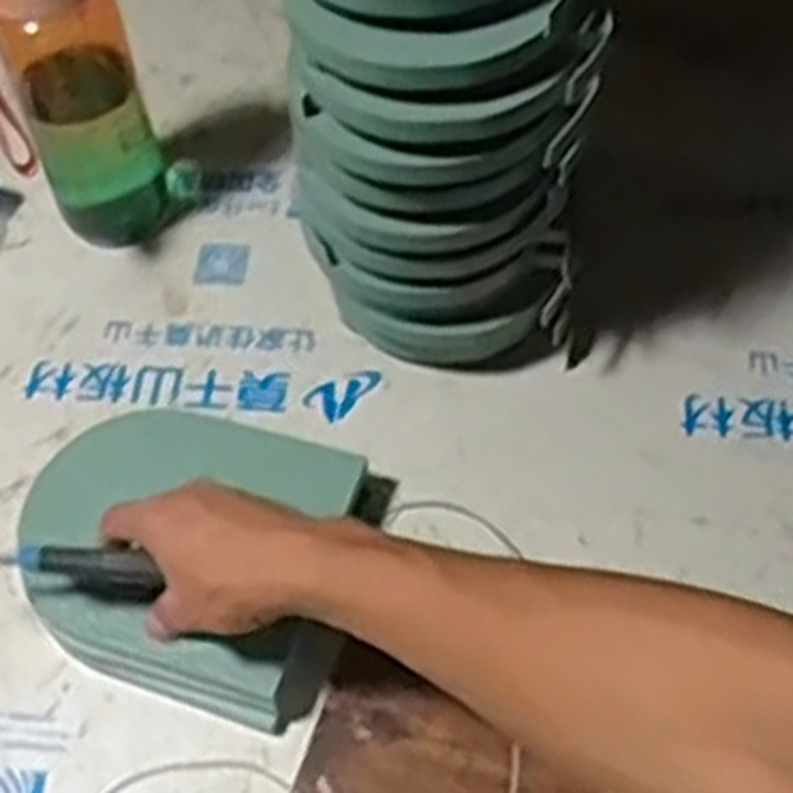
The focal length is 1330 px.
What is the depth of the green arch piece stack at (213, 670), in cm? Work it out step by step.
Opposite edges: (19, 548), (340, 642)
Real span ≈ 18.2 cm
Apparent span = √((340 − 19)² + (642 − 548)²) = 334 px
Distance = focal length × real span / apparent span = 1330 × 18.2 / 334 = 72.5 cm
